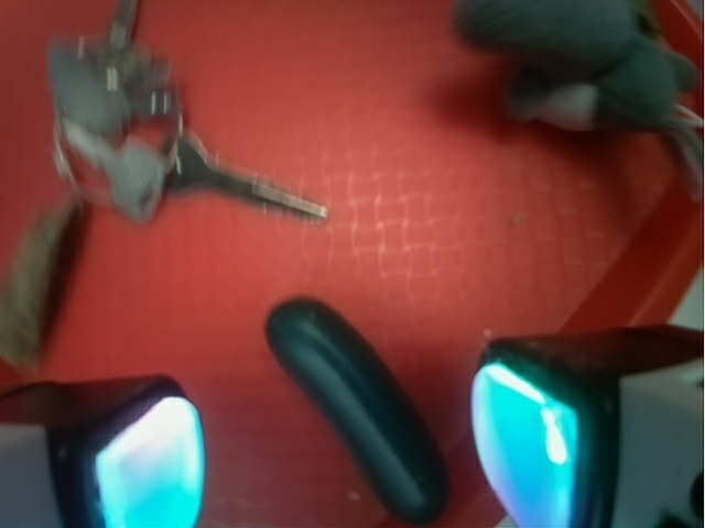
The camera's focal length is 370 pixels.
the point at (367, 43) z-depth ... 12.2 cm.
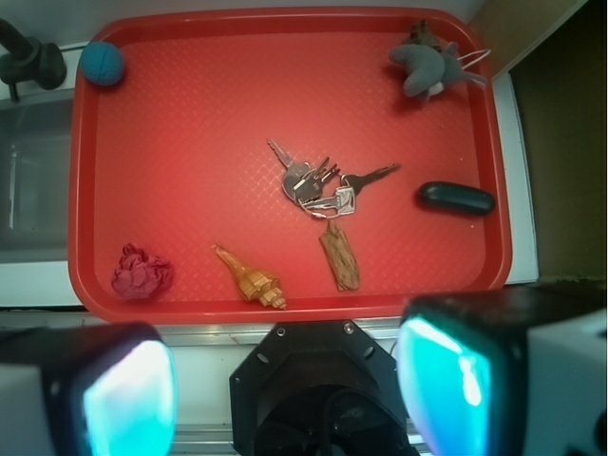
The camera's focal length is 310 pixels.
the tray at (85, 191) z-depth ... 28.8 cm.
